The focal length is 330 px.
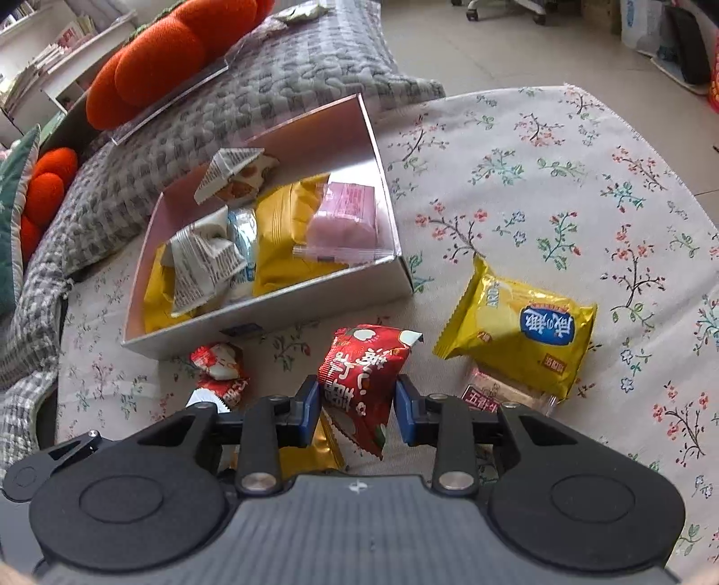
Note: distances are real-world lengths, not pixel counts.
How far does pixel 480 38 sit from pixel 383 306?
4.437 ft

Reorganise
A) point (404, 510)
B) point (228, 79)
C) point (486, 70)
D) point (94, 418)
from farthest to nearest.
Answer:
point (486, 70) > point (228, 79) > point (94, 418) > point (404, 510)

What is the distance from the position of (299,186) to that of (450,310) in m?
0.14

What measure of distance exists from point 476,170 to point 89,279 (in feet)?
1.72

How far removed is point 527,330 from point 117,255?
494 mm

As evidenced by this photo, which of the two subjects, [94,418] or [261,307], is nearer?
[261,307]

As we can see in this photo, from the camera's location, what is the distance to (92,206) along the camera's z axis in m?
0.36

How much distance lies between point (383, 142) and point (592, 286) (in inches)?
8.83

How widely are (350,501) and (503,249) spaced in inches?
8.01

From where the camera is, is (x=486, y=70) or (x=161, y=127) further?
(x=486, y=70)

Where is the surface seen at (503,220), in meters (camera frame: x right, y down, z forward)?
(0.107, -0.062, 0.221)

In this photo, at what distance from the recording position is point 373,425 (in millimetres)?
121

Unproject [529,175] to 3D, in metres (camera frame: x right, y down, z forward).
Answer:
(0.140, -0.106, 0.229)

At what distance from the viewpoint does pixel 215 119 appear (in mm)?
314

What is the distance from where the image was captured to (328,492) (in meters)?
0.05

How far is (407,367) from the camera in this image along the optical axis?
200mm

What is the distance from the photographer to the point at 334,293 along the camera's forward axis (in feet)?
0.66

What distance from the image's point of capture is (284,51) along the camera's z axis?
0.34 meters

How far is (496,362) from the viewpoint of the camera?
0.542 ft

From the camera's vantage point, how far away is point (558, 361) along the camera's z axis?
0.495 ft

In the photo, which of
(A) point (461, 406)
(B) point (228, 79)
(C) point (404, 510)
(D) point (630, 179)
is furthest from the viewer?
(B) point (228, 79)

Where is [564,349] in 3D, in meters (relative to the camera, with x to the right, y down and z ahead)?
(0.110, 0.023, 0.151)

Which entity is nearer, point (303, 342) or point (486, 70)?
point (303, 342)
